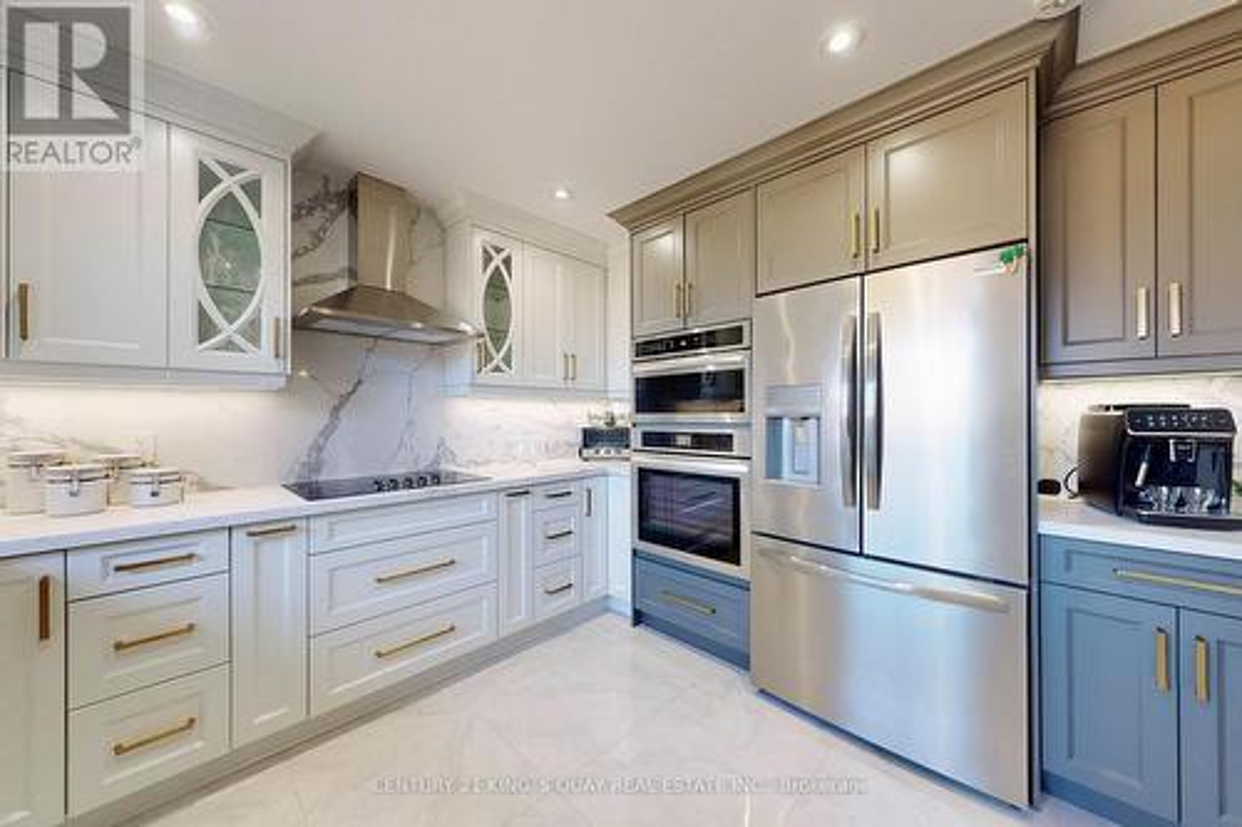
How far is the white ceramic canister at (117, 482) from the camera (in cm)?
176.1
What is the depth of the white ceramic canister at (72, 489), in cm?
153.5
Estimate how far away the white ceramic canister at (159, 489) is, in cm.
172.0
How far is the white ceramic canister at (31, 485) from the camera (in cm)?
156.1
